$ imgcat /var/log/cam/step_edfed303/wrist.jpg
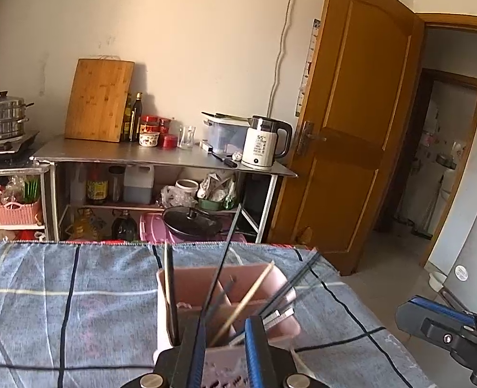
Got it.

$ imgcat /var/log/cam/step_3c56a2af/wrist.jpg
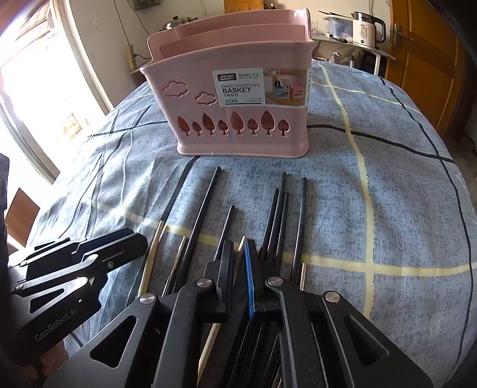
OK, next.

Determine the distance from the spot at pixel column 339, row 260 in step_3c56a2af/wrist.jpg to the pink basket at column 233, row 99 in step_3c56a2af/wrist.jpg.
Straight line: 0.15 metres.
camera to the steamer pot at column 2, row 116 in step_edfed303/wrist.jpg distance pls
It's about 0.98 metres away.
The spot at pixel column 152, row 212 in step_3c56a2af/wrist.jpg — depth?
It's about 0.16 metres away.
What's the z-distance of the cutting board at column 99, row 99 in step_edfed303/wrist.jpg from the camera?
It's 1.37 metres away.
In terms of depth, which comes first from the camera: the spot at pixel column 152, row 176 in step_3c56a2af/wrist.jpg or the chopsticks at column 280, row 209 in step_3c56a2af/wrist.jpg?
The chopsticks at column 280, row 209 in step_3c56a2af/wrist.jpg is closer to the camera.
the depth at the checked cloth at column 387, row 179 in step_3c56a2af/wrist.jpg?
Roughly 0.13 metres.
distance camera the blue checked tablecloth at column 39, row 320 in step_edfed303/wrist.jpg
0.33 metres or so.
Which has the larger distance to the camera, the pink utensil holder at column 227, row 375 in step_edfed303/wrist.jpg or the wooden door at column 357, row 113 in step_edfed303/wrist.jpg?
the wooden door
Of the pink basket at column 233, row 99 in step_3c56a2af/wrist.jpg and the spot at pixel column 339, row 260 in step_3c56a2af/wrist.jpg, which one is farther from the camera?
The pink basket at column 233, row 99 in step_3c56a2af/wrist.jpg.
